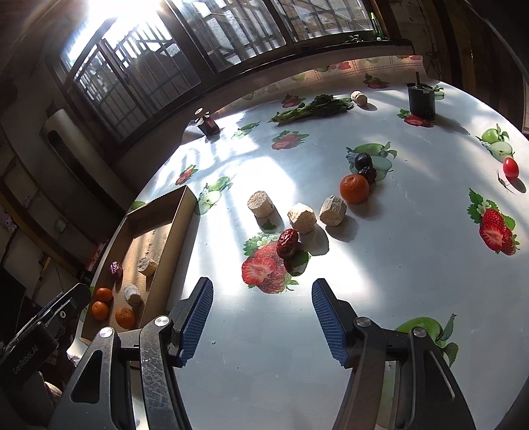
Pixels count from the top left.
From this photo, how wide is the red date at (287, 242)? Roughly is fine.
20 millimetres
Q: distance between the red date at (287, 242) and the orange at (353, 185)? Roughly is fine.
91 millimetres
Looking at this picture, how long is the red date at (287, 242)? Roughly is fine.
29 millimetres
